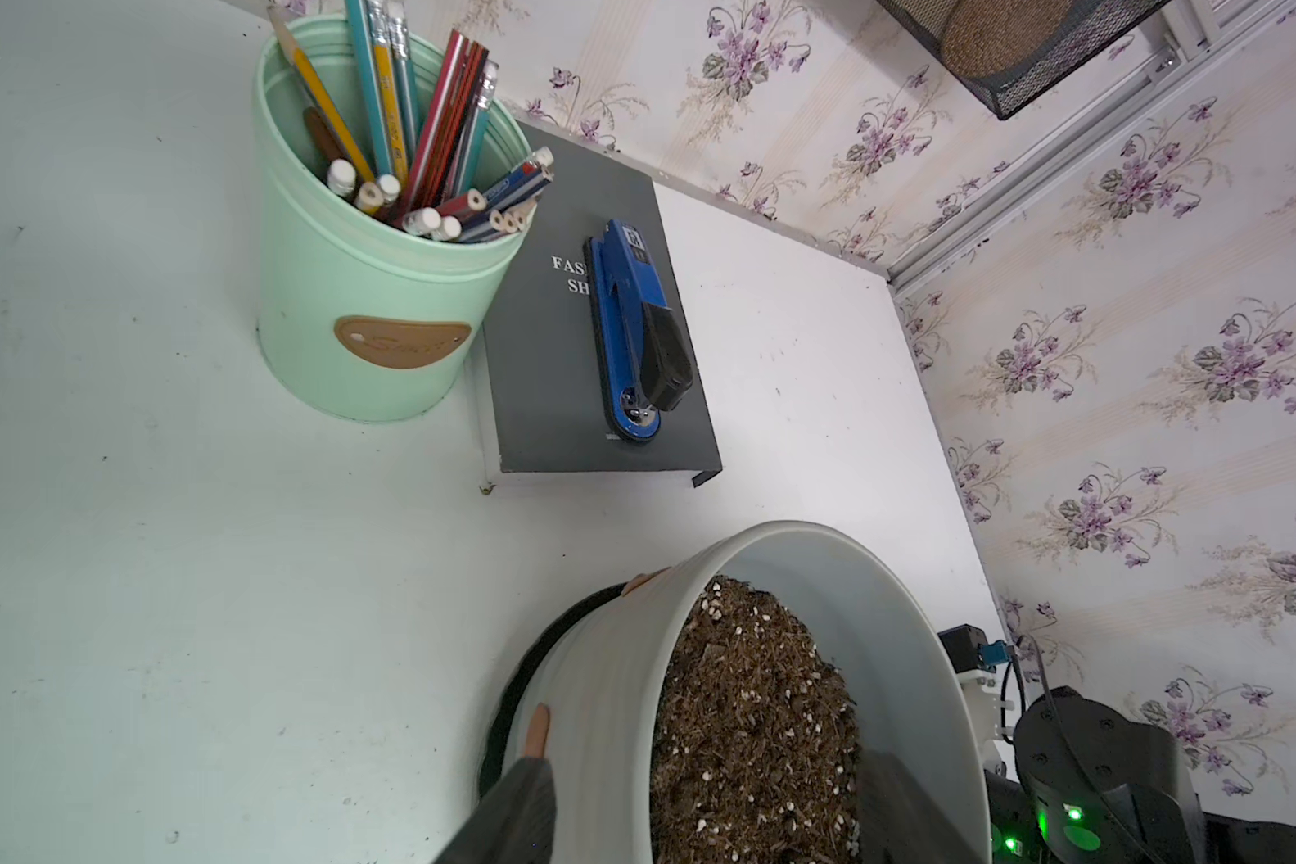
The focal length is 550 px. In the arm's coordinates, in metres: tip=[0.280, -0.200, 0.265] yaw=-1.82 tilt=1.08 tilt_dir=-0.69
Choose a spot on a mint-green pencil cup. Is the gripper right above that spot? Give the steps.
Mint-green pencil cup: pixel (374, 300)
Spot straight below the gripper: (399, 769)
Offset right in the picture ≈ -0.067 m
Offset up in the picture ≈ 0.168 m
Picture right, in the arm's axes = (cos(yaw), sin(yaw)) = (cos(-1.82), sin(-1.82)) = (-0.247, -0.969)
Picture up, in the arm's axes = (-sin(yaw), cos(yaw)) = (0.969, -0.247)
Move = offset right × picture right + offset up × picture up = -0.067 × (-0.247, -0.969) + 0.168 × (0.969, -0.247) = (0.179, 0.023) m
Goal = tip + move = (0.280, -0.200) + (0.179, 0.023) = (0.459, -0.177) m
Length of the move = √(0.179² + 0.023²) = 0.180 m
Lined up (within 0.02 m)? 0.180 ≥ 0.02, so no
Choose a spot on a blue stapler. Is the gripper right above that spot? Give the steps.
Blue stapler: pixel (642, 344)
Spot straight below the gripper: (399, 769)
Offset right in the picture ≈ 0.079 m
Offset up in the picture ≈ 0.234 m
Picture right, in the arm's axes = (cos(yaw), sin(yaw)) = (cos(-1.82), sin(-1.82)) = (-0.247, -0.969)
Picture up, in the arm's axes = (-sin(yaw), cos(yaw)) = (0.969, -0.247)
Move = offset right × picture right + offset up × picture up = 0.079 × (-0.247, -0.969) + 0.234 × (0.969, -0.247) = (0.207, -0.134) m
Goal = tip + move = (0.280, -0.200) + (0.207, -0.134) = (0.487, -0.334) m
Length of the move = √(0.207² + (-0.134)²) = 0.247 m
Lined up (within 0.02 m)? 0.247 ≥ 0.02, so no
